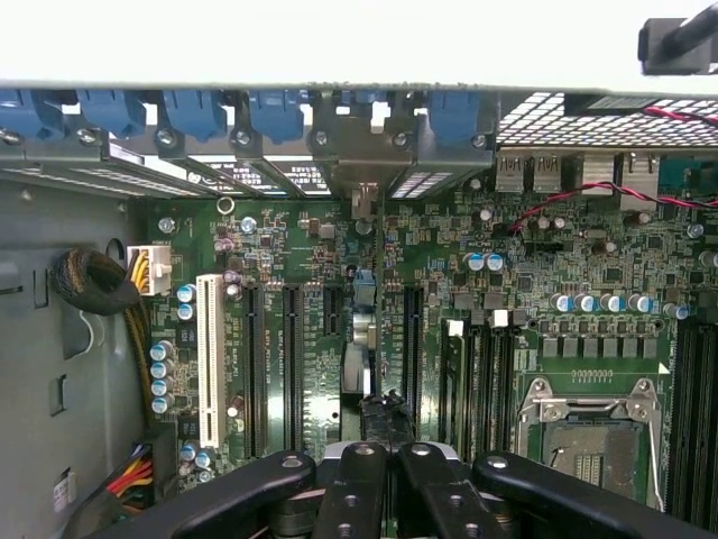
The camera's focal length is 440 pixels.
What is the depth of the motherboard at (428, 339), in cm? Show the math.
Real span ≈ 27.3 cm
Edge pixels: (153, 328), (675, 350)
Span in the image = √((675 - 153)² + (350 - 328)²) = 522 px
Distance = focal length · real span / span in the image = 440 · 27.3 / 522 = 23.0 cm
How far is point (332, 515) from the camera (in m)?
0.076
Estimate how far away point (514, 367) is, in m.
0.229
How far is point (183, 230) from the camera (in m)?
0.223
